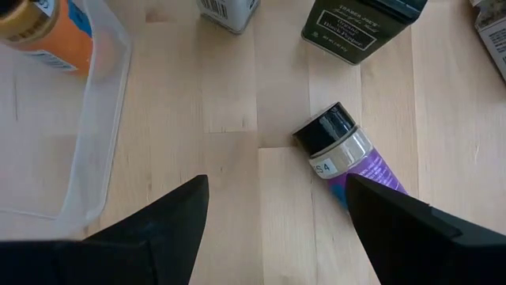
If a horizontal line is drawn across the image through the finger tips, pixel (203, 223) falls below it.
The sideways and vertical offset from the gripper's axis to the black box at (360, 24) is 2.5 inches right and 2.7 inches up.
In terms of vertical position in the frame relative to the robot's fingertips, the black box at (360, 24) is further up.
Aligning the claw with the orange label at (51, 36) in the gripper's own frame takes 4.9 inches left and 2.4 inches up.
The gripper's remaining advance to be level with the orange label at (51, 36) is 2.4 inches.
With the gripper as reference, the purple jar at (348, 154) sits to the right.
